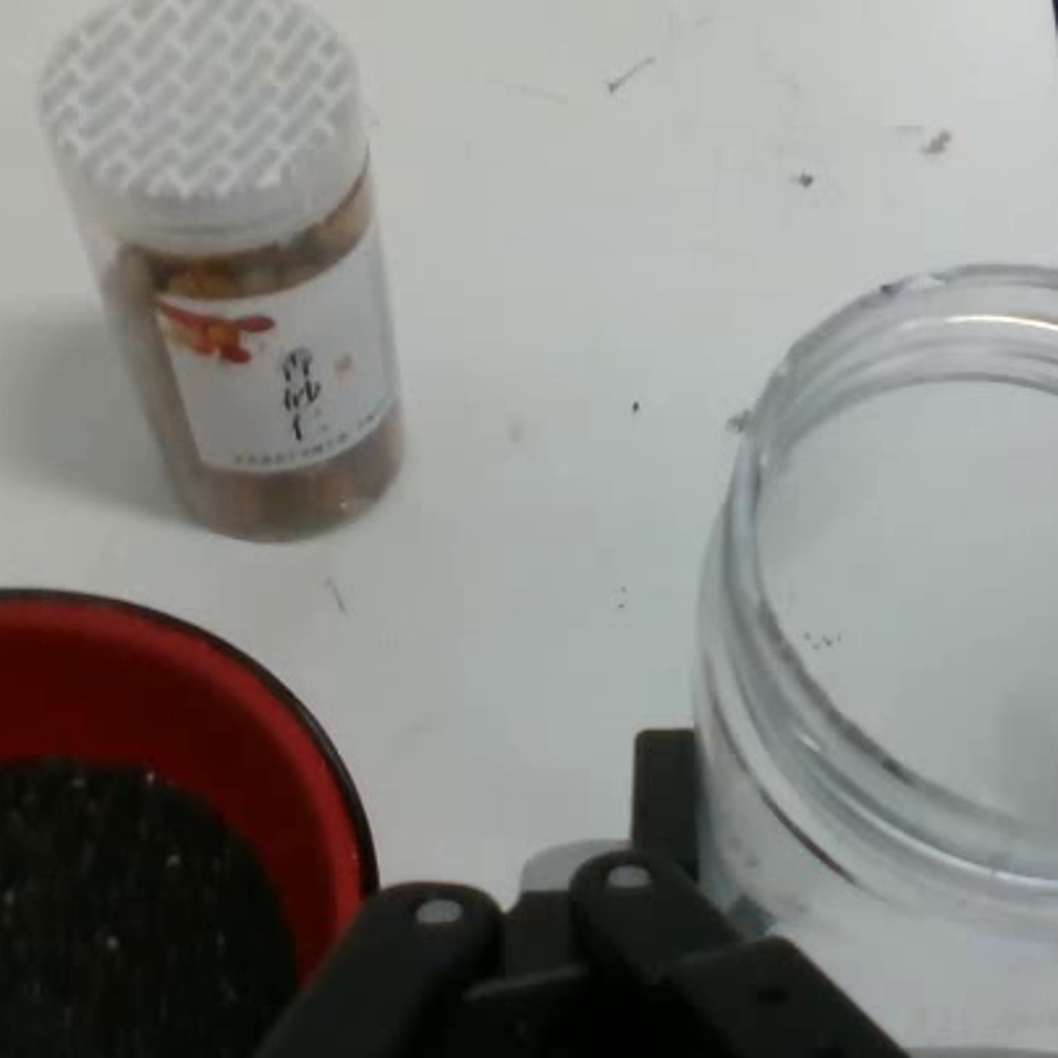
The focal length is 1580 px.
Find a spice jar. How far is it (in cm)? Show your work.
Location: (205, 119)
Endpoints: (106, 305), (372, 216)
Apparent size = √((372 - 106)² + (305 - 216)²) = 280 px
Real size ≈ 6.2 cm
Depth = focal length × real size / apparent size = 1580 × 6.2 / 280 = 35.0 cm
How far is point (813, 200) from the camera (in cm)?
48.9
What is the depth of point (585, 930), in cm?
14.1
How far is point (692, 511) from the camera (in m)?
0.423
